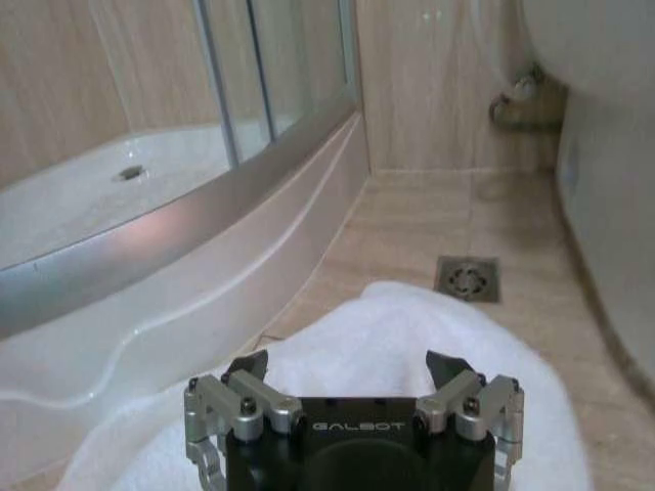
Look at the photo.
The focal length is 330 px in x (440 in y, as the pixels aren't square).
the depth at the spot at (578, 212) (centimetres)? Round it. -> 54 cm
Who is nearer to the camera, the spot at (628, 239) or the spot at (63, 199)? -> the spot at (628, 239)
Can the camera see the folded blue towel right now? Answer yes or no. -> no
